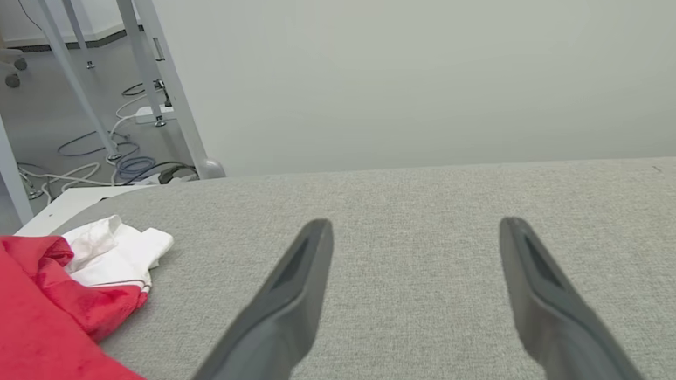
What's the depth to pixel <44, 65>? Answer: 2.595 meters
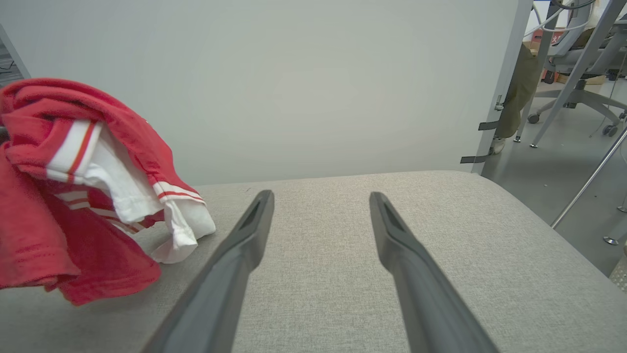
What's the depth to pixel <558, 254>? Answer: 0.278 meters
